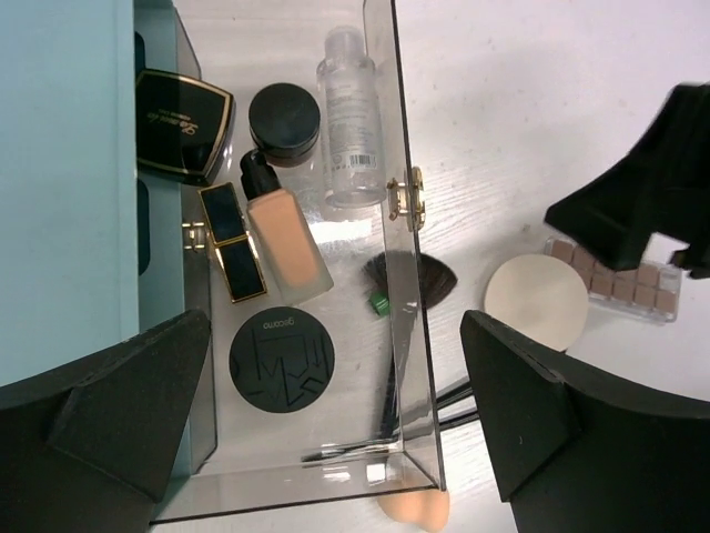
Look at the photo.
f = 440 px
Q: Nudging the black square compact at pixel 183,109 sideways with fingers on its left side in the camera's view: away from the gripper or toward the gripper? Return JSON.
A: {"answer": "toward the gripper"}
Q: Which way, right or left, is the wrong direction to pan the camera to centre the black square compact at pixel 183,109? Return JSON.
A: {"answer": "right"}
